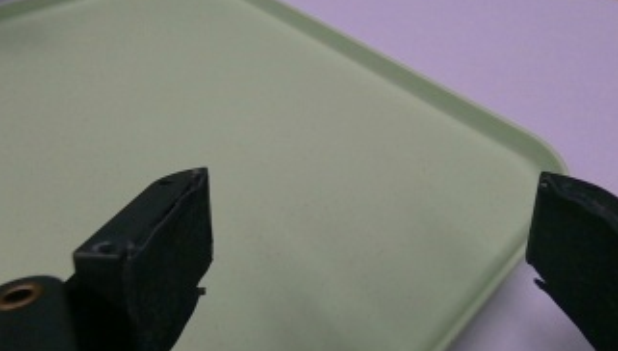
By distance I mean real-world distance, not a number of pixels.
point-to-point distance the point at (81,259)–the point at (364,238):
135 millimetres.
distance between the point at (424,107) and the point at (360,330):
135 millimetres.
3D distance between the point at (463,62) and the point at (345,22):
95 millimetres.
farther from camera (the point at (81,259) vs the point at (424,107)):
The point at (424,107).
nearer item, the point at (124,68) vs the point at (364,238):
The point at (364,238).
range delta the point at (345,22) minus the point at (463,62):
41 millimetres.
